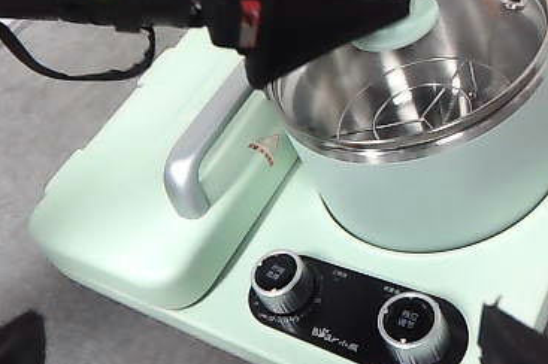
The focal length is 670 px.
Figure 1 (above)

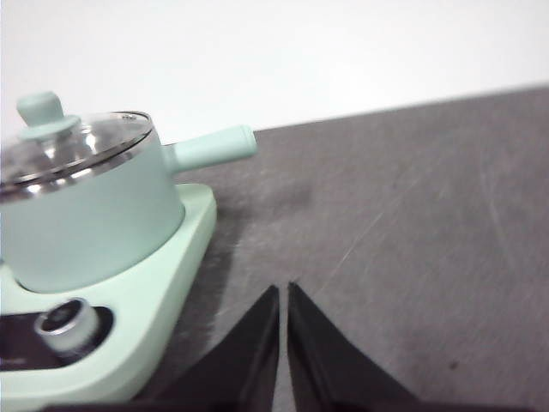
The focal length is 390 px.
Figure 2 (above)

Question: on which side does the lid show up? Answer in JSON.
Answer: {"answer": "left"}

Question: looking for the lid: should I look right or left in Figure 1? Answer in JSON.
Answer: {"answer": "right"}

